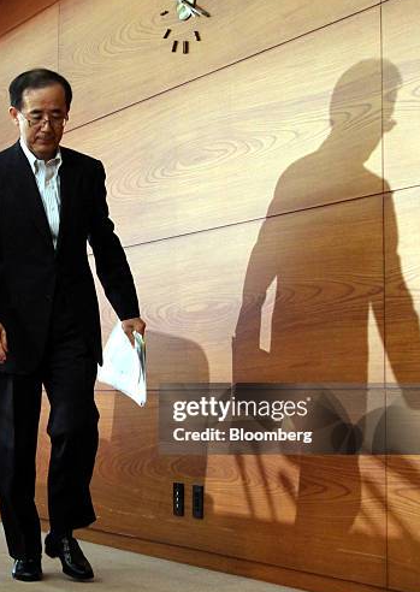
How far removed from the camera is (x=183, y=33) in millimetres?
3355

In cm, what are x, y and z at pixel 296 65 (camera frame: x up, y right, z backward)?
(64, 24, -288)

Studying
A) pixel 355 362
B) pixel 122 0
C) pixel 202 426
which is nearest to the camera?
pixel 355 362

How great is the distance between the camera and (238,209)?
3.05 metres

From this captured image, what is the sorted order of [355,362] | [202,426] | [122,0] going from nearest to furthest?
[355,362]
[202,426]
[122,0]

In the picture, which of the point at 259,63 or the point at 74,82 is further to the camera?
the point at 74,82

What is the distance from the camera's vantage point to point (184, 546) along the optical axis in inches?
124

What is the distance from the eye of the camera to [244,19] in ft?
10.1

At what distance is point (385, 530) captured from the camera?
2487 millimetres

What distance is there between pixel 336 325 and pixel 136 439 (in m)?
1.00

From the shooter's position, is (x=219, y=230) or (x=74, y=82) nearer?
(x=219, y=230)

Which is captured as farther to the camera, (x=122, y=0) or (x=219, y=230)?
(x=122, y=0)

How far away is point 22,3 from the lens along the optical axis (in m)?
4.34

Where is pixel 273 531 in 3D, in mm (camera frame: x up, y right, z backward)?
(-635, 172, -2818)

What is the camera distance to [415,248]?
2470mm

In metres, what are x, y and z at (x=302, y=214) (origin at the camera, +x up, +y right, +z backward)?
(0.22, 0.25, -2.82)

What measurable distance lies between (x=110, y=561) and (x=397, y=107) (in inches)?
62.5

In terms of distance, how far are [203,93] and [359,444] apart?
1245 millimetres

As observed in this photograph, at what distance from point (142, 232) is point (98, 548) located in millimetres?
1056

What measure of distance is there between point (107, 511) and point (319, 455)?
1076mm

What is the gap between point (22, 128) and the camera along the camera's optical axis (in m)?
2.83

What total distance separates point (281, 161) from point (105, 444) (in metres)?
1.23

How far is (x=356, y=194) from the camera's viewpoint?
8.70 feet
